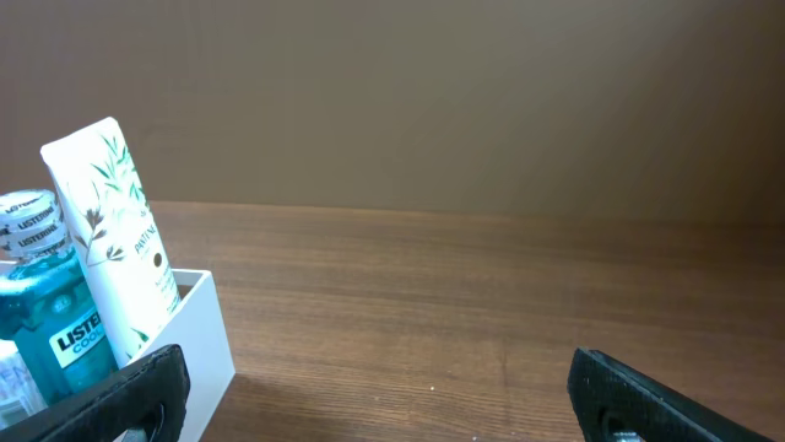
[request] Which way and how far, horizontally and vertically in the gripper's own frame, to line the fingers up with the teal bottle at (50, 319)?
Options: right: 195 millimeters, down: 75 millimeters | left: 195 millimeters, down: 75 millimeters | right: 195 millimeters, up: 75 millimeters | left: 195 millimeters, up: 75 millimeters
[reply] left: 195 millimeters, down: 75 millimeters
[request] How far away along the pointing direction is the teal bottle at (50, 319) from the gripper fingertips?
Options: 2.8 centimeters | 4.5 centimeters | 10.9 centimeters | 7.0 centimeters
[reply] 10.9 centimeters
